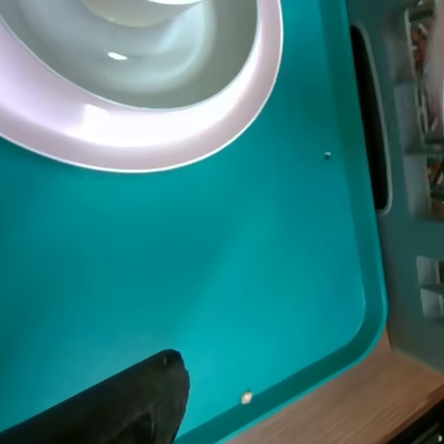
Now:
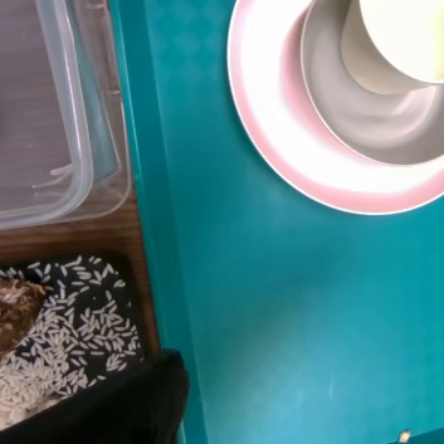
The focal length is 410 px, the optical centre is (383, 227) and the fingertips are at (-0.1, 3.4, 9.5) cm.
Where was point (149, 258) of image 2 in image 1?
out of view
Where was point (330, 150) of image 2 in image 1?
[86, 104]
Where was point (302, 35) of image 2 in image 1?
out of view
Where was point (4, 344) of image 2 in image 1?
out of view
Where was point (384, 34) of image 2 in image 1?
out of view
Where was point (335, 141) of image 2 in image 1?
[79, 92]
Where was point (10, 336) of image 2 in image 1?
out of view
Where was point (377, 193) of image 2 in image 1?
[163, 144]
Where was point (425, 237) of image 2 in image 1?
[231, 186]
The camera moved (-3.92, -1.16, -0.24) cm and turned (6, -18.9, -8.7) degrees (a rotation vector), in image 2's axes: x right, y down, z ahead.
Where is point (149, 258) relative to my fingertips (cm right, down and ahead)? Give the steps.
In image 1: out of view, so can't triangulate
Depth: about 24.2 cm
Right of the camera: about -14.0 cm
Down from the camera: about 1.9 cm
From the fingertips = (right, down, depth) - fingertips = (-14.0, 1.9, 24.2) - (-0.1, 3.4, 9.5) = (-13.9, -1.5, 14.7) cm
Between the fingers? no
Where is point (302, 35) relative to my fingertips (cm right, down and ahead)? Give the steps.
In image 1: out of view, so can't triangulate
Depth: about 25.2 cm
Right of the camera = (x - centre x) * depth / focal length = (302 - 383) * 25.2 / 410 = -5.0 cm
Down from the camera = (y - centre y) * depth / focal length = (35 - 227) * 25.2 / 410 = -11.8 cm
From the fingertips = (right, down, depth) - fingertips = (-5.0, -11.8, 25.2) - (-0.1, 3.4, 9.5) = (-4.9, -15.2, 15.7) cm
Between the fingers? no
